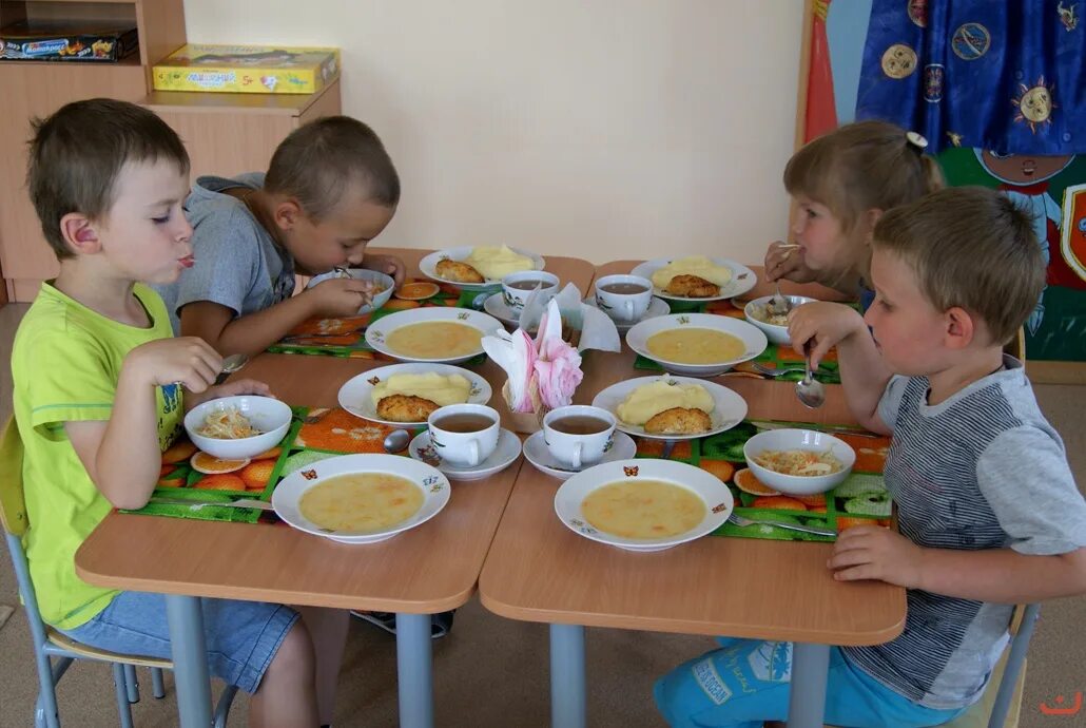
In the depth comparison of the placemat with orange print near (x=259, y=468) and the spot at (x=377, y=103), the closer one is the placemat with orange print near (x=259, y=468).
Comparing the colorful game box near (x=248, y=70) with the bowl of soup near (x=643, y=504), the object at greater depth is the colorful game box.
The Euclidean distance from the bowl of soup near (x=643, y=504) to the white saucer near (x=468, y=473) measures 0.21 meters.
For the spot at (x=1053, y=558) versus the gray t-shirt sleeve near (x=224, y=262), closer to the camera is the spot at (x=1053, y=558).
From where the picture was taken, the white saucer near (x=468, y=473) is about 2.03 meters away.
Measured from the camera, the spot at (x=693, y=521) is 1.94 meters away.
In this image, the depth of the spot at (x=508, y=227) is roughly 4.30 meters.
